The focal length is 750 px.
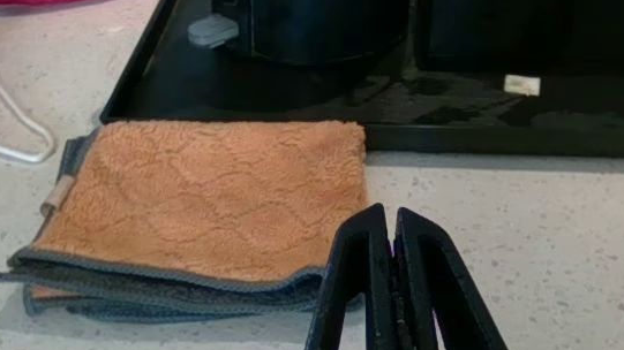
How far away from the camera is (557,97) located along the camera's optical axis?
1.514 ft

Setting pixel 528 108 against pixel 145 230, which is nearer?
pixel 145 230

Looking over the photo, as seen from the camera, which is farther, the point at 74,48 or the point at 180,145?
the point at 74,48

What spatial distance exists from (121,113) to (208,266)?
16.9 cm

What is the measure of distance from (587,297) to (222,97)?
243mm

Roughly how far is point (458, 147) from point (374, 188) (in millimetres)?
57

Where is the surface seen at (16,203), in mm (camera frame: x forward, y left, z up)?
(377, 145, -15)

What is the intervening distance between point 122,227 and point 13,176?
0.099 m

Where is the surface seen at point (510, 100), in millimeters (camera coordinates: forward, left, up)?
(459, -119, 43)

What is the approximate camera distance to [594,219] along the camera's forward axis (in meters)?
0.369

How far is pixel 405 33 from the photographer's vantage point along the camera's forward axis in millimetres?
525

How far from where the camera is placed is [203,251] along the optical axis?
0.317 metres

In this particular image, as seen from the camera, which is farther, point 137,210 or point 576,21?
point 576,21

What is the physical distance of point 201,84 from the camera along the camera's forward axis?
1.558 ft

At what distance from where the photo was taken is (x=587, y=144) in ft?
1.345

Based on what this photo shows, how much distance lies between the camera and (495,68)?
49.2cm

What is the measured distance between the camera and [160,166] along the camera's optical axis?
1.207 ft

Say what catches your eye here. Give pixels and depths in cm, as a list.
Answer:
- folded orange cloth (204, 200): 34.6 cm
